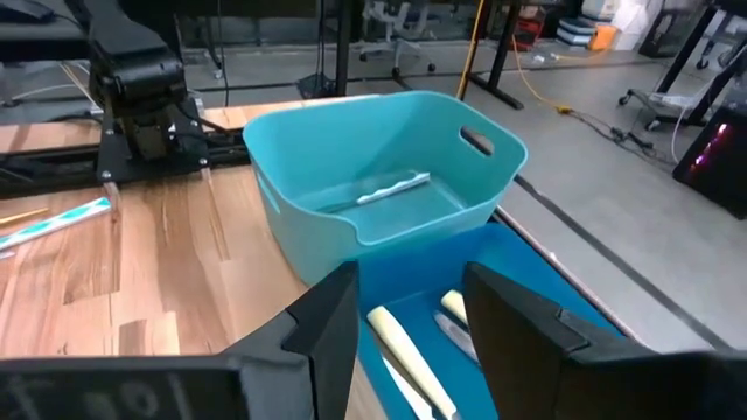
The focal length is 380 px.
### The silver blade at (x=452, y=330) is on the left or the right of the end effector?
Right

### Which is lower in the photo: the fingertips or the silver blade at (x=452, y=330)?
The silver blade at (x=452, y=330)

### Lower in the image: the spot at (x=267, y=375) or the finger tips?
The spot at (x=267, y=375)

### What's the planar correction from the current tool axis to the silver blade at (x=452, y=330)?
0.057 metres right / 0.180 metres down

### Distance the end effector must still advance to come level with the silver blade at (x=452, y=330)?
0.201 metres

